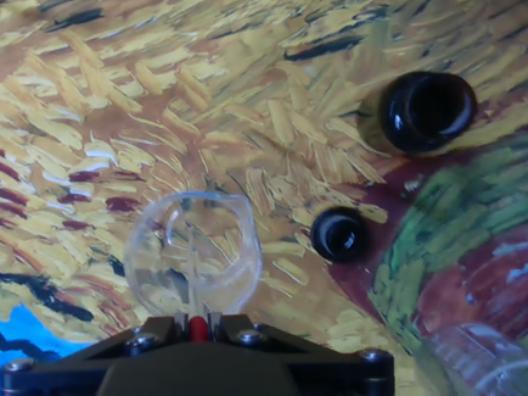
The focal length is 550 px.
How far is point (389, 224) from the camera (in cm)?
44.0
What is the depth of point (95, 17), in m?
0.444
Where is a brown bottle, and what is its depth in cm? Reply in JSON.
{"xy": [417, 113], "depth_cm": 34.2}
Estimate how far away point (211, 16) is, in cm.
44.1
